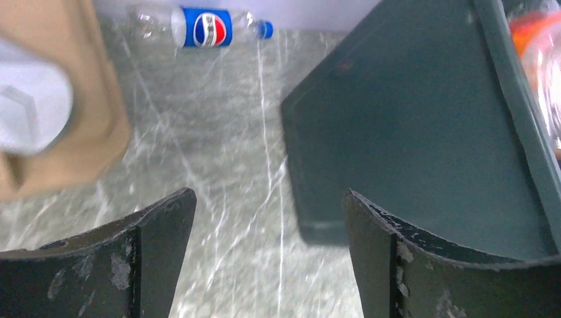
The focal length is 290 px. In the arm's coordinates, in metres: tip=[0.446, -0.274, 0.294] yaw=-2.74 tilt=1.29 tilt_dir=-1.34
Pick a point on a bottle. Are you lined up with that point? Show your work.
Bottle: at (182, 26)
Where the gripper would land if lowered straight down: (166, 236)
Error right in the picture ~ -0.032 m, after correcting for the viewing angle (in raw pixels, the point is right of the landing spot)
Error up in the picture ~ 0.283 m
Picture right, in the arm's axes = (cos(yaw), sin(yaw)) = (cos(-2.74), sin(-2.74)) = (-0.920, -0.391)
Picture up, in the arm's axes = (-sin(yaw), cos(yaw)) = (0.391, -0.920)
Move = error right * picture right + error up * picture up = -0.032 * (-0.920, -0.391) + 0.283 * (0.391, -0.920) = (0.140, -0.248) m
Target = tip + move = (0.446, -0.274) + (0.140, -0.248) = (0.586, -0.522) m
Distance to move = sqrt(0.140**2 + (-0.248)**2) = 0.285 m
Lined up (within 0.02 m)? 0.285 >= 0.02, so no
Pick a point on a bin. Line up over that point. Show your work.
Bin: at (413, 126)
Where the gripper would land if lowered straight down: (166, 236)
Error right in the picture ~ 0.160 m
Error up in the picture ~ 0.090 m
Picture right, in the arm's axes = (cos(yaw), sin(yaw)) = (cos(-2.74), sin(-2.74)) = (-0.920, -0.391)
Picture up, in the arm's axes = (-sin(yaw), cos(yaw)) = (0.391, -0.920)
Move = error right * picture right + error up * picture up = 0.160 * (-0.920, -0.391) + 0.090 * (0.391, -0.920) = (-0.112, -0.145) m
Target = tip + move = (0.446, -0.274) + (-0.112, -0.145) = (0.334, -0.419) m
Distance to move = sqrt((-0.112)**2 + (-0.145)**2) = 0.183 m
Lined up already (within 0.02 m)? 0.183 >= 0.02, so no
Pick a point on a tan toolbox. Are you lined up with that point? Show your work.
Tan toolbox: at (51, 26)
Where the gripper would land if lowered straight down: (166, 236)
Error right in the picture ~ -0.122 m
Error up in the picture ~ 0.097 m
Picture right, in the arm's axes = (cos(yaw), sin(yaw)) = (cos(-2.74), sin(-2.74)) = (-0.920, -0.391)
Picture up, in the arm's axes = (-sin(yaw), cos(yaw)) = (0.391, -0.920)
Move = error right * picture right + error up * picture up = -0.122 * (-0.920, -0.391) + 0.097 * (0.391, -0.920) = (0.150, -0.042) m
Target = tip + move = (0.446, -0.274) + (0.150, -0.042) = (0.596, -0.316) m
Distance to move = sqrt(0.150**2 + (-0.042)**2) = 0.156 m
Lined up (within 0.02 m)? 0.156 >= 0.02, so no
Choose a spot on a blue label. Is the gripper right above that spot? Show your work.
Blue label: at (209, 21)
Where the gripper would land if lowered straight down: (166, 236)
Error right in the picture ~ 0.002 m
Error up in the picture ~ 0.302 m
Picture right, in the arm's axes = (cos(yaw), sin(yaw)) = (cos(-2.74), sin(-2.74)) = (-0.920, -0.391)
Picture up, in the arm's axes = (-sin(yaw), cos(yaw)) = (0.391, -0.920)
Move = error right * picture right + error up * picture up = 0.002 * (-0.920, -0.391) + 0.302 * (0.391, -0.920) = (0.116, -0.279) m
Target = tip + move = (0.446, -0.274) + (0.116, -0.279) = (0.562, -0.553) m
Distance to move = sqrt(0.116**2 + (-0.279)**2) = 0.302 m
Lined up (within 0.02 m)? 0.302 >= 0.02, so no
